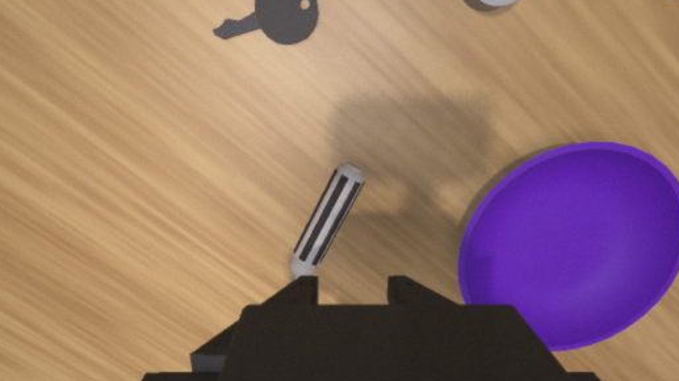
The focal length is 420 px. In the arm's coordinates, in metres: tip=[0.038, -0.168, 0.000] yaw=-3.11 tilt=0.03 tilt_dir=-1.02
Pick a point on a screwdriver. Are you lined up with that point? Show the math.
Screwdriver: at (326, 220)
Spot straight below the gripper: (345, 223)
Error right in the picture ≈ -0.010 m
Error up in the picture ≈ 0.006 m
Picture right, in the arm's axes = (cos(yaw), sin(yaw)) = (cos(-3.11), sin(-3.11)) = (-1.000, -0.032)
Picture up, in the arm's axes = (-sin(yaw), cos(yaw)) = (0.032, -1.000)
Move = error right · picture right + error up · picture up = -0.010 · (-1.000, -0.032) + 0.006 · (0.032, -1.000) = (0.010, -0.006) m
Target = tip + move = (0.038, -0.168) + (0.010, -0.006) = (0.048, -0.174) m
Length of the move = √(0.010² + (-0.006)²) = 0.012 m
Lined up (within 0.02 m)? 0.012 < 0.02, so yes
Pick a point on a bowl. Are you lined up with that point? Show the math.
Bowl: at (578, 242)
Spot straight below the gripper: (345, 223)
Error right in the picture ≈ 0.114 m
Error up in the picture ≈ -0.007 m
Picture right, in the arm's axes = (cos(yaw), sin(yaw)) = (cos(-3.11), sin(-3.11)) = (-1.000, -0.032)
Picture up, in the arm's axes = (-sin(yaw), cos(yaw)) = (0.032, -1.000)
Move = error right · picture right + error up · picture up = 0.114 · (-1.000, -0.032) + (-0.007) · (0.032, -1.000) = (-0.114, 0.003) m
Target = tip + move = (0.038, -0.168) + (-0.114, 0.003) = (-0.076, -0.165) m
Length of the move = √((-0.114)² + 0.003²) = 0.114 m
Lined up (within 0.02 m)? 0.114 ≥ 0.02, so no
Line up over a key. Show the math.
Key: at (277, 11)
Spot straight below the gripper: (345, 223)
Error right in the picture ≈ -0.030 m
Error up in the picture ≈ 0.091 m
Picture right, in the arm's axes = (cos(yaw), sin(yaw)) = (cos(-3.11), sin(-3.11)) = (-1.000, -0.032)
Picture up, in the arm's axes = (-sin(yaw), cos(yaw)) = (0.032, -1.000)
Move = error right · picture right + error up · picture up = -0.030 · (-1.000, -0.032) + 0.091 · (0.032, -1.000) = (0.033, -0.090) m
Target = tip + move = (0.038, -0.168) + (0.033, -0.090) = (0.071, -0.258) m
Length of the move = √(0.033² + (-0.090)²) = 0.096 m
Lined up before the move (within 0.02 m)? 0.096 ≥ 0.02, so no
